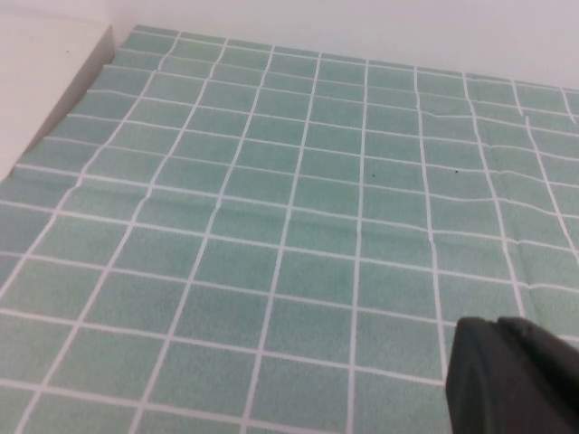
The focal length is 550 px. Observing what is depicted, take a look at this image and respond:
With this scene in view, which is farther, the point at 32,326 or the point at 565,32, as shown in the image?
the point at 565,32

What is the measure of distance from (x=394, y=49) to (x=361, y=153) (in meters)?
0.196

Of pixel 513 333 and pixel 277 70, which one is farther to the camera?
pixel 277 70

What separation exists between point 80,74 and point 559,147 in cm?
45.4

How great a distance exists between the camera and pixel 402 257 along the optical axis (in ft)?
1.257

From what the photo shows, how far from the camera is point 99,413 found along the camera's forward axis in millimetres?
283

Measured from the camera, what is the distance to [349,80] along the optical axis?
58.0cm

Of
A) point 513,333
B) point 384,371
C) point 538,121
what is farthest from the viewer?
point 538,121

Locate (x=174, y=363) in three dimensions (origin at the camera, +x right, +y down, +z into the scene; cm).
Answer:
(-6.5, 7.9, 30.7)

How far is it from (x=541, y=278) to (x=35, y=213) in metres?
0.356

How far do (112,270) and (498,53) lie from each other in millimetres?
467

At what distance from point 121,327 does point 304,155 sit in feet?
0.724

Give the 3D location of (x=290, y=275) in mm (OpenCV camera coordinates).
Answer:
(0, 35, 363)

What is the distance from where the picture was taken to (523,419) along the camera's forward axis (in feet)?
0.246

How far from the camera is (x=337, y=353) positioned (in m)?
0.320

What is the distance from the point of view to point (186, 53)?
0.615m

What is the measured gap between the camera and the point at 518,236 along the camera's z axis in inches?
16.43

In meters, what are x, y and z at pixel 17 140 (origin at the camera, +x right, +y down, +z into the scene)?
(-0.217, -0.065, 0.441)

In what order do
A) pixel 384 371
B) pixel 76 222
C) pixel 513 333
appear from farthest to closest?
pixel 76 222, pixel 384 371, pixel 513 333

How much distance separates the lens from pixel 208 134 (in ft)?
1.603

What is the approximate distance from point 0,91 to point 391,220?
1.204 ft

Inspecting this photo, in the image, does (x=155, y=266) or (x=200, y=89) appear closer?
(x=155, y=266)

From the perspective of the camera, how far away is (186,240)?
38.2cm
